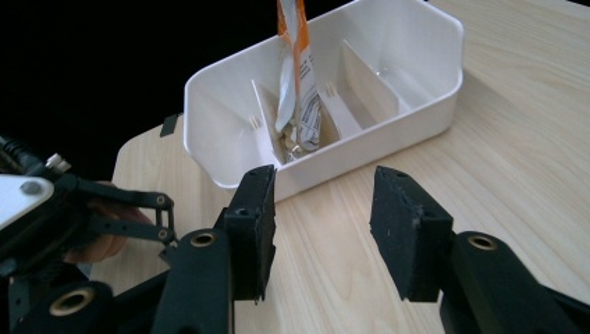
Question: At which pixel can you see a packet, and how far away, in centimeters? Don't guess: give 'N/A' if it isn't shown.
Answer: <295, 68>, 24.9 centimeters

